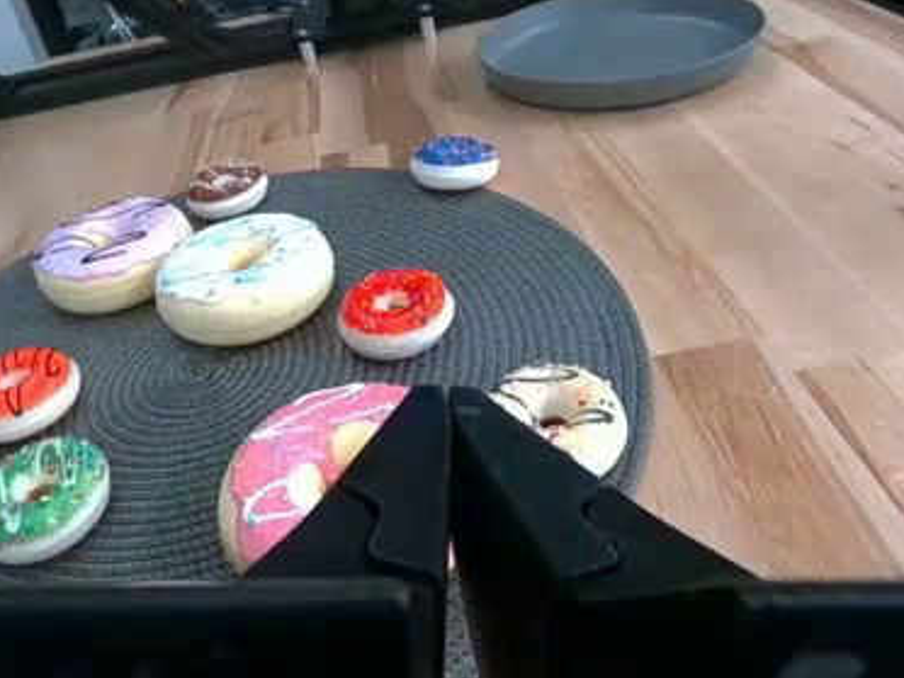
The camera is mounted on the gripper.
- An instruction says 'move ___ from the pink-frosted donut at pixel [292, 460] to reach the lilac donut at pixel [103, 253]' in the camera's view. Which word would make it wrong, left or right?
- Right
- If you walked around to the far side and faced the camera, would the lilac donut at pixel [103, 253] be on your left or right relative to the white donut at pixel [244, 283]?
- Right
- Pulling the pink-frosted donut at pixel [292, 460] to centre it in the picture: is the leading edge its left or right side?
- Right
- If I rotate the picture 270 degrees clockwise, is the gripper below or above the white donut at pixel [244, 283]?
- Above
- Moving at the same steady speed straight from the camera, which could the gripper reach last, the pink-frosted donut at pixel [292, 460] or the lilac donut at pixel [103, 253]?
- The lilac donut
